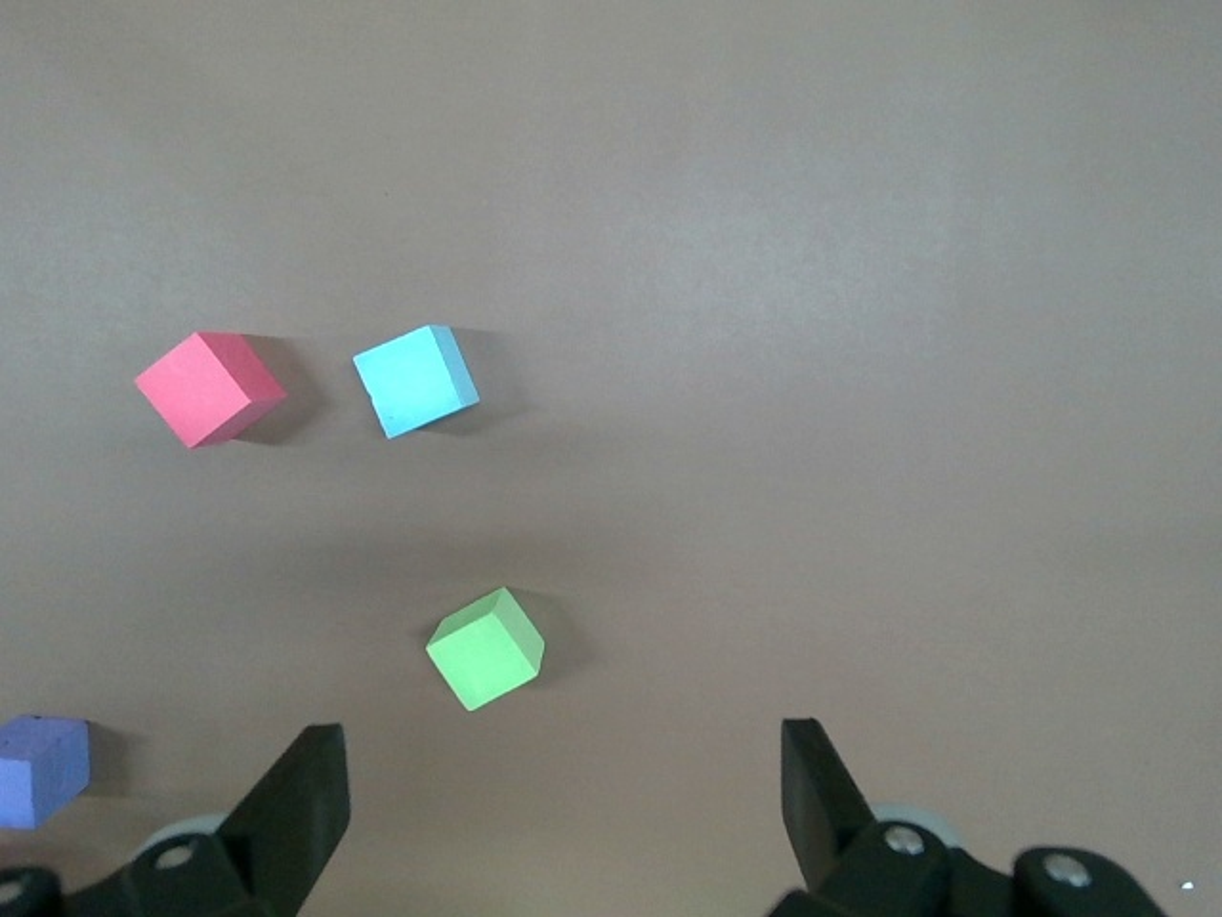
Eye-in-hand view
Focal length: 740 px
Q: If the arms must not cross, with one working from the image's left and the other from its right, which object goes to the right arm, the green block at pixel x=485, y=648 or the pink block at pixel x=210, y=386?
A: the green block
Q: In the camera image, is it false that the purple block at pixel x=44, y=749 isn't on the light blue block at pixel x=413, y=377's right?
A: no
Q: Would the pink block at pixel x=210, y=386 have a bigger row number than the purple block at pixel x=44, y=749 in an image array where row 0 is the top?
A: no
Q: If the arm carries something sideways from the green block at pixel x=485, y=648 to the purple block at pixel x=44, y=749, which direction does it move across the picture, right or left?
A: left
